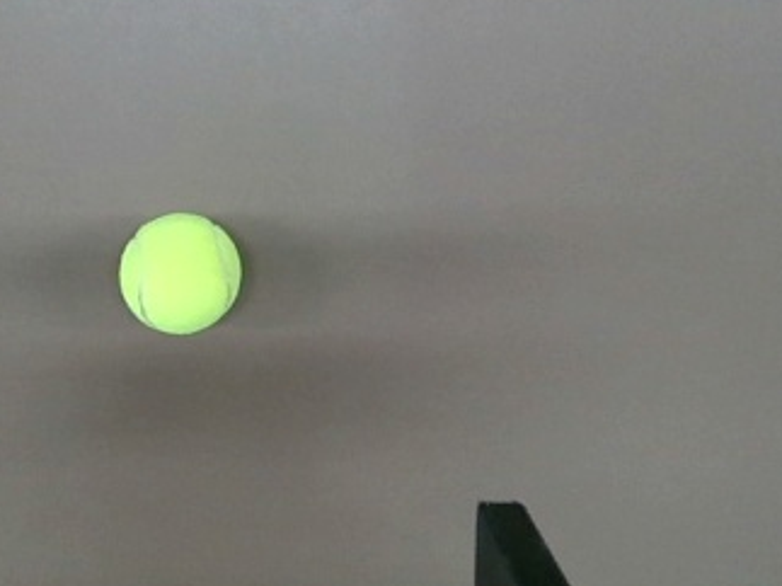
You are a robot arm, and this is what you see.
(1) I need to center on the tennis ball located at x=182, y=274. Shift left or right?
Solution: I'd say left.
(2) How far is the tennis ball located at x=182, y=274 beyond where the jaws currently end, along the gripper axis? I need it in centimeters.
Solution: 30.9 cm more.
